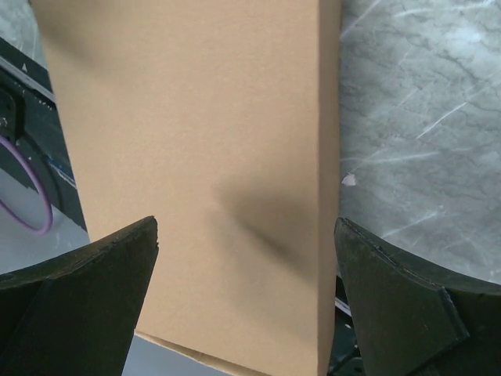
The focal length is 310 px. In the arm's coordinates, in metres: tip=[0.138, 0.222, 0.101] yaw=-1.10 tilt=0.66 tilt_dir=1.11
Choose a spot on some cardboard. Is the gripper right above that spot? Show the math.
Cardboard: pixel (197, 106)
Going straight down, the gripper lands at: (264, 206)
Error right in the image ~ -0.040 m
Error up in the image ~ 0.051 m
Image right, in the arm's axes = (cos(yaw), sin(yaw)) = (cos(-1.10), sin(-1.10)) = (0.454, -0.891)
Image up, in the arm's axes = (-sin(yaw), cos(yaw)) = (0.891, 0.454)
Move = error right * image right + error up * image up = -0.040 * (0.454, -0.891) + 0.051 * (0.891, 0.454) = (0.027, 0.059) m
Goal = tip + move = (0.138, 0.222) + (0.027, 0.059) = (0.165, 0.281) m
Length of the move = sqrt(0.027**2 + 0.059**2) = 0.065 m
Lined up (within 0.02 m)? 0.065 >= 0.02, so no
